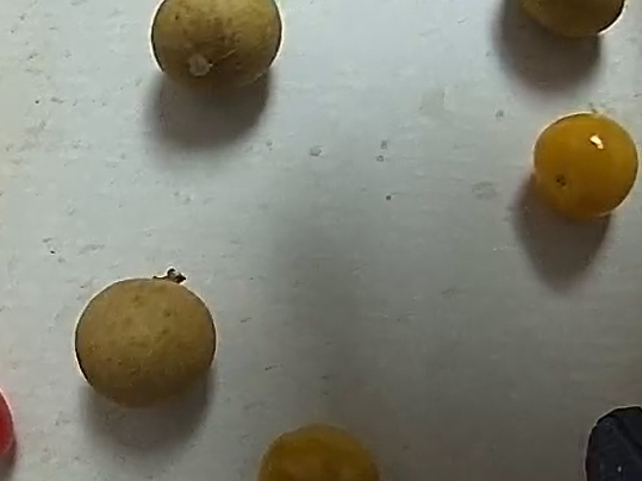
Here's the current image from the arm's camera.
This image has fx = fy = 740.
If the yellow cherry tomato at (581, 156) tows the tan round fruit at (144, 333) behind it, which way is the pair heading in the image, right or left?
right
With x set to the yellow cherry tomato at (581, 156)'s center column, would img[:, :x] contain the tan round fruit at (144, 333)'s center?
yes
